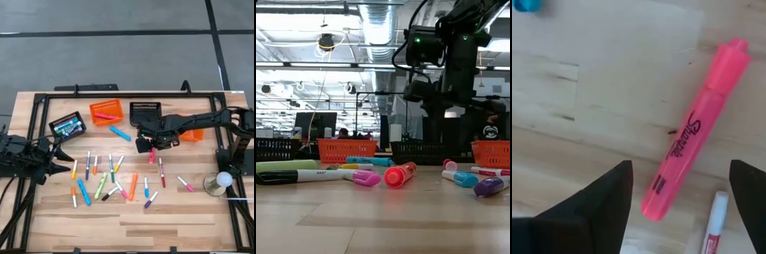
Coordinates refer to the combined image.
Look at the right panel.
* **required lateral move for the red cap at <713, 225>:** right
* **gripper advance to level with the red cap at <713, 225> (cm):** 3
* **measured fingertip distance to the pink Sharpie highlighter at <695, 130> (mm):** 29
